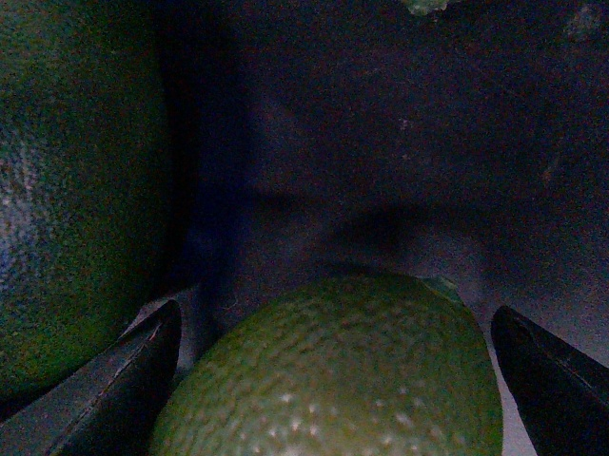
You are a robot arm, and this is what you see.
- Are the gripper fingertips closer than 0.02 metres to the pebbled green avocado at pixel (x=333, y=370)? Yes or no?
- no
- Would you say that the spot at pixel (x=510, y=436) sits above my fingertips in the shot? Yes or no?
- no
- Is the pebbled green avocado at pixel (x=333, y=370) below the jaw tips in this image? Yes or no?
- yes
